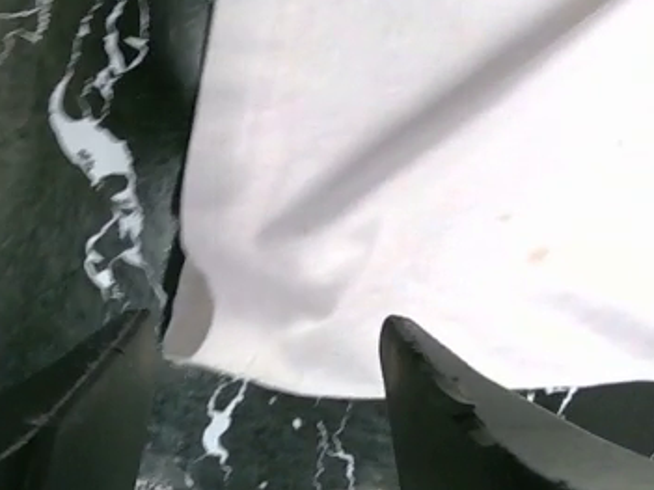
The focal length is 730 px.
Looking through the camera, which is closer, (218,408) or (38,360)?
(38,360)

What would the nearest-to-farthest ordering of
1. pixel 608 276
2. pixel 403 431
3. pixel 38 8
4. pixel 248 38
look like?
1. pixel 403 431
2. pixel 38 8
3. pixel 248 38
4. pixel 608 276

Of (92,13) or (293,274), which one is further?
(293,274)

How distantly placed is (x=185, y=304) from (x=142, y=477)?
0.073 m

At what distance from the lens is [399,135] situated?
24.4 centimetres

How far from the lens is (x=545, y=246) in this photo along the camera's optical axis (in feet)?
0.907

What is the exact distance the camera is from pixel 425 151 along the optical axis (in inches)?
9.79

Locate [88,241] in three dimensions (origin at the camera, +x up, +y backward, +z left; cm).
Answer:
(0.1, -22.9, 7.7)

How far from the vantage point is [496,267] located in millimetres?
274

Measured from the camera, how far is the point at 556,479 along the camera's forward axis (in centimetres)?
7.2

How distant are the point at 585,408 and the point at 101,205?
220mm

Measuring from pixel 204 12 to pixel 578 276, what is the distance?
0.570 ft

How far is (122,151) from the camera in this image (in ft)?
0.728

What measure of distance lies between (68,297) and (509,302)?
0.163m

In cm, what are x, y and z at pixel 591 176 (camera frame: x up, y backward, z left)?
(2.5, -27.0, -9.6)

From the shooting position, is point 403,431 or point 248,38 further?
point 248,38

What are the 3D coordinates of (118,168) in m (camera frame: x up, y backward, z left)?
(0.024, -0.223, 0.065)

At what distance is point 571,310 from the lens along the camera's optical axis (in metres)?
0.295

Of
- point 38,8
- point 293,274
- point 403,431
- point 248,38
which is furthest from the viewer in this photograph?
point 293,274

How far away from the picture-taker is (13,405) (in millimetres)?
91

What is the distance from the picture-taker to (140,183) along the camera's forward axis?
22.7cm

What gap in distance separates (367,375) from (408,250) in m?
0.052

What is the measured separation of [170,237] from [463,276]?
0.109m
